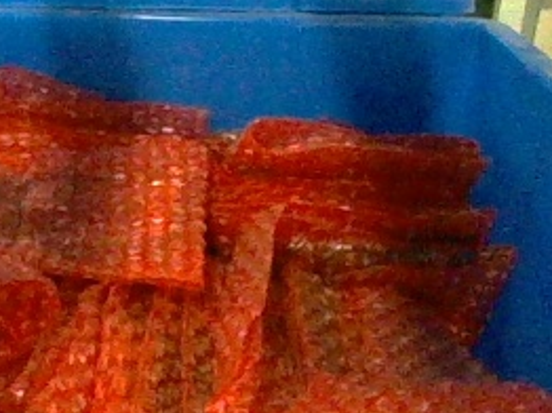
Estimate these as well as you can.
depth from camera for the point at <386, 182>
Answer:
Looks like 17.9 inches.
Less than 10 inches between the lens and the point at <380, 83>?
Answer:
Nope.
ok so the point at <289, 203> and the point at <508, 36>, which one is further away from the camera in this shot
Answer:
the point at <508, 36>
